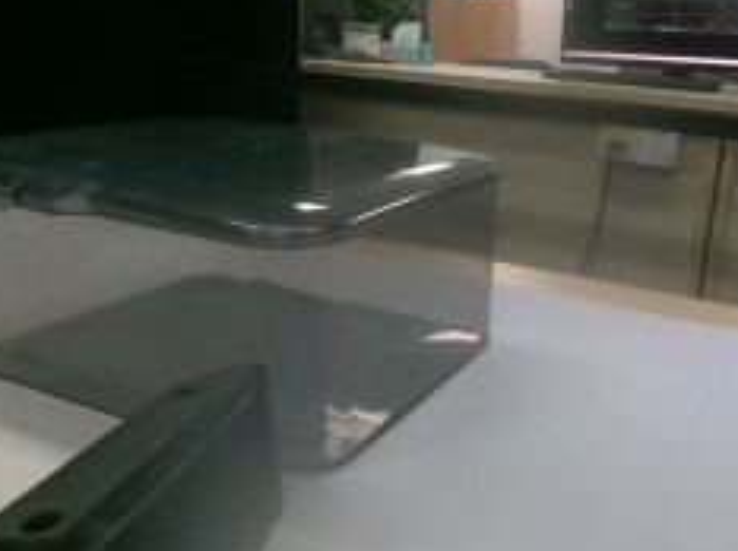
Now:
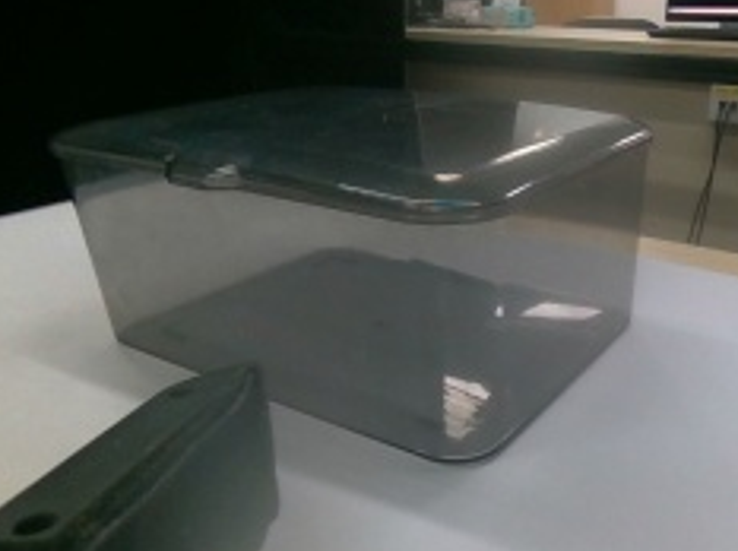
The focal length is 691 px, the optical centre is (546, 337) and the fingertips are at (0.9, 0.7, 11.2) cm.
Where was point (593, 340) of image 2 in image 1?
[448, 357]
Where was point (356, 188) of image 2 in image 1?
[202, 214]
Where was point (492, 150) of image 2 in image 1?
[341, 180]
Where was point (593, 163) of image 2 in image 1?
[441, 193]
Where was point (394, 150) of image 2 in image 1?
[246, 179]
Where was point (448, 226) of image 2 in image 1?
[290, 250]
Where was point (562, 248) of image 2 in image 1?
[413, 272]
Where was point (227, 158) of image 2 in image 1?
[77, 184]
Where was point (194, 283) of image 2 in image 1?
[47, 306]
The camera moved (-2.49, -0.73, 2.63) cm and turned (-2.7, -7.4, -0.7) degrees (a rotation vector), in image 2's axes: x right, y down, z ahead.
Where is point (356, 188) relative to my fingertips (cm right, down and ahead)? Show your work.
Match in image 1: (202, 214)
Lens distortion: small
Without the rotation = (202, 214) rotated by (2.7, 7.4, 0.7) degrees = (306, 184)
Shift in x = 306 - 356 = -50 px
Pixels from centre = 306 - 546 = -240 px
Depth = (focal length * move right - pixels from centre * move ahead) / shift = (691 * (-2.49) - (-240) * 2.63) / (-50) = (-1720.59 - (-631.2)) / (-50) = -1089.39 / (-50) = 21.8 cm
Right of the camera = (x - centre x) * depth / focal length = (356 - 546) * 21.8 / 691 = -6.0 cm
Down from the camera = (y - centre y) * depth / focal length = (188 - 337) * 21.8 / 691 = -4.7 cm
Offset = (right, down, depth) - fingertips = (-6.0, -4.7, 21.8) - (0.9, 0.7, 11.2) = (-6.9, -5.4, 10.6) cm
If I closed now, would that point be between the fingertips? no
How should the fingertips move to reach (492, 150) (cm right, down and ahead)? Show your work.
Match in image 1: (341, 180)
Lens distortion: small
Without the rotation = (341, 180) rotated by (2.7, 7.4, 0.7) degrees = (435, 149)
Shift in x = 435 - 492 = -57 px
Pixels from centre = 435 - 546 = -111 px
Depth = (focal length * move right - pixels from centre * move ahead) / shift = (691 * (-2.49) - (-111) * 2.63) / (-57) = (-1720.59 - (-291.93)) / (-57) = -1428.66 / (-57) = 25.1 cm
Right of the camera = (x - centre x) * depth / focal length = (492 - 546) * 25.1 / 691 = -2.0 cm
Down from the camera = (y - centre y) * depth / focal length = (150 - 337) * 25.1 / 691 = -6.8 cm
Offset = (right, down, depth) - fingertips = (-2.0, -6.8, 25.1) - (0.9, 0.7, 11.2) = (-2.9, -7.5, 13.9) cm
If I closed now, would that point be between the fingertips? no
